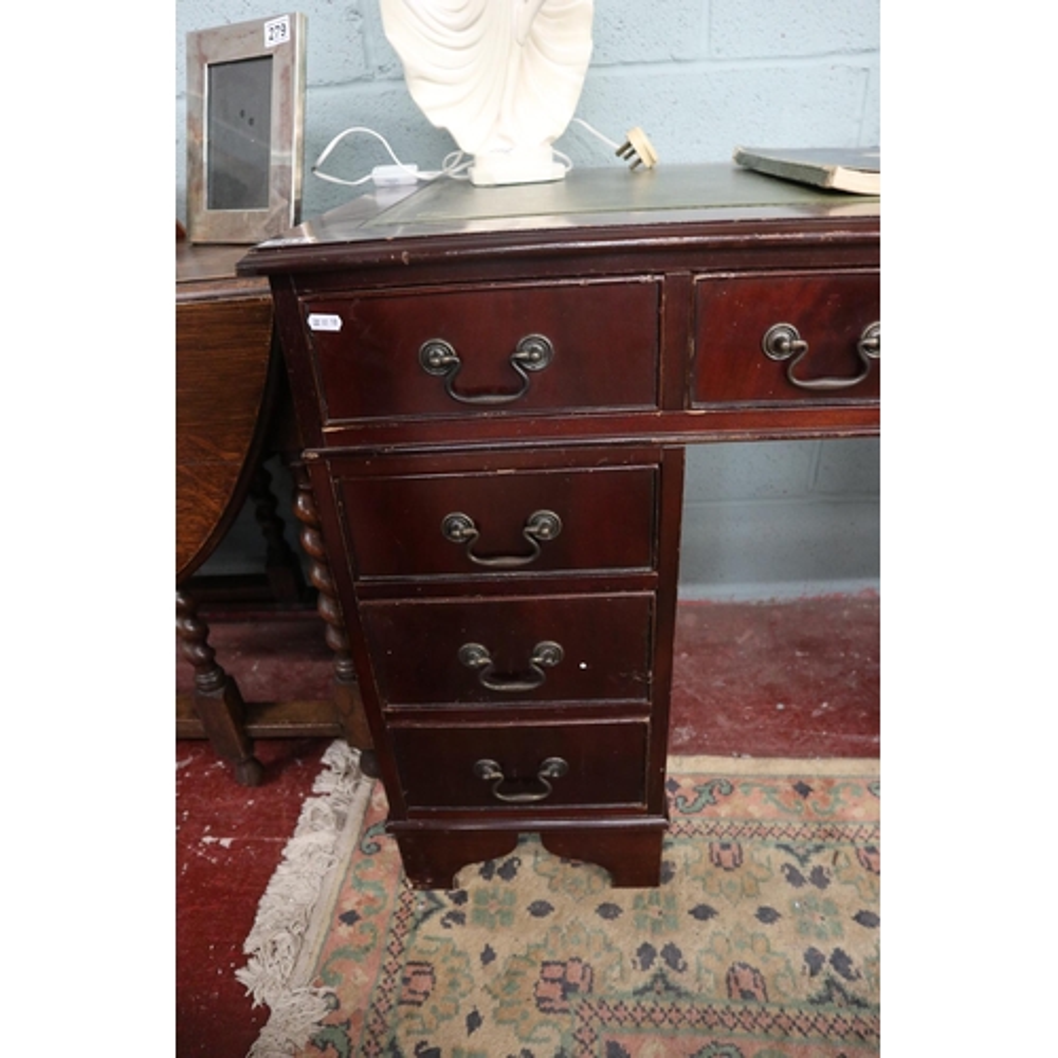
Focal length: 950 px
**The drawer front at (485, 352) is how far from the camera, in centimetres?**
about 89.5 centimetres

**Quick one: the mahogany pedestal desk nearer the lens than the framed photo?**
yes

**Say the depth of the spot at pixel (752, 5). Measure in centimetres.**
about 128.5 centimetres

